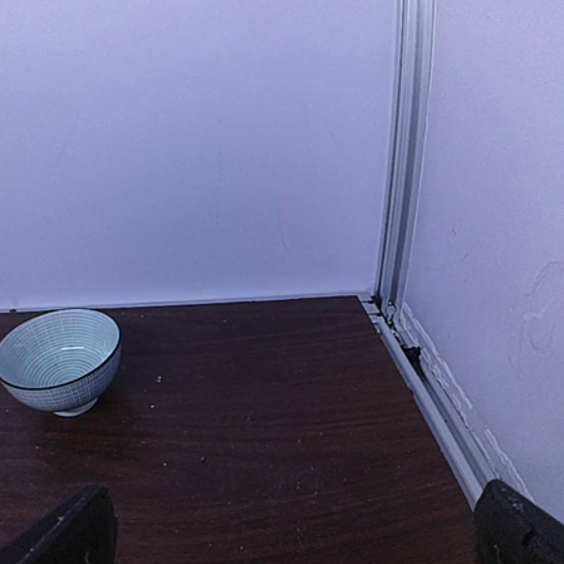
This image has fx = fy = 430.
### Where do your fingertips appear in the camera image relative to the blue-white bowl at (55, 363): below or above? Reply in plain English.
The fingertips appear below the blue-white bowl at (55, 363) in the camera image.

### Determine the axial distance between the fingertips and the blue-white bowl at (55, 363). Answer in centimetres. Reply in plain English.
Moving straight along its axis, the tool tip reaches the level of the blue-white bowl at (55, 363) after 21.7 cm.

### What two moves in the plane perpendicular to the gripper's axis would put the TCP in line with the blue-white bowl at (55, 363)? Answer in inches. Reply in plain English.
The in-plane displacement from the gripper axis to the blue-white bowl at (55, 363) amounts to 8.1 in to the left and 4.3 in down.

